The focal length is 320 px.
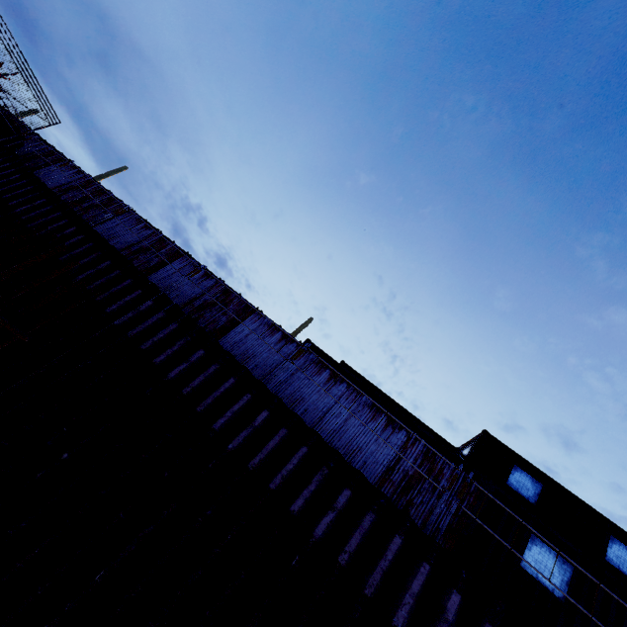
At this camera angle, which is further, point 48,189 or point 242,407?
point 48,189

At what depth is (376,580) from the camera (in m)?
4.65

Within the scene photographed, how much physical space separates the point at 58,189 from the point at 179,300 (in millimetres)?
9475

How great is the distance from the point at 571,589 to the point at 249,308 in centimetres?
1044

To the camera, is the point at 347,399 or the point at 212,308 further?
the point at 212,308

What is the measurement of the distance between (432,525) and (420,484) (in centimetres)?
84

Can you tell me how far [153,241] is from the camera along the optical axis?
12.5 metres

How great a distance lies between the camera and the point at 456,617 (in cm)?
448

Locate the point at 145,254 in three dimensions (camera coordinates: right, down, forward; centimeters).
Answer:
(-641, -223, 1212)

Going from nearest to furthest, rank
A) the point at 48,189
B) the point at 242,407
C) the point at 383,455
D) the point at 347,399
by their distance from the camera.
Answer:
the point at 242,407 → the point at 383,455 → the point at 347,399 → the point at 48,189

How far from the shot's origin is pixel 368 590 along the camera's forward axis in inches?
180

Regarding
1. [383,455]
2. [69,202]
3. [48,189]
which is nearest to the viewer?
[383,455]

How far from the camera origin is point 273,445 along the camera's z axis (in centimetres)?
574

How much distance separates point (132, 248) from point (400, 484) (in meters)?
12.2

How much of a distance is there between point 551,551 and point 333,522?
5.58 meters

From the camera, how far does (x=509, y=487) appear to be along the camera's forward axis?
9.93 m

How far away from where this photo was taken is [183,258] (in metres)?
12.0

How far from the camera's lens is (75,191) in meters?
14.4

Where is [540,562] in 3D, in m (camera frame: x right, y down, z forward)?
(4.92, 5.40, 6.84)

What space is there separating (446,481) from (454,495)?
13.2 inches

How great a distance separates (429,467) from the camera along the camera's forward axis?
7901 mm

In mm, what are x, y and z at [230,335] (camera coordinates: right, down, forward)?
(-2621, 718, 10046)

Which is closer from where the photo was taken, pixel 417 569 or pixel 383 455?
pixel 417 569
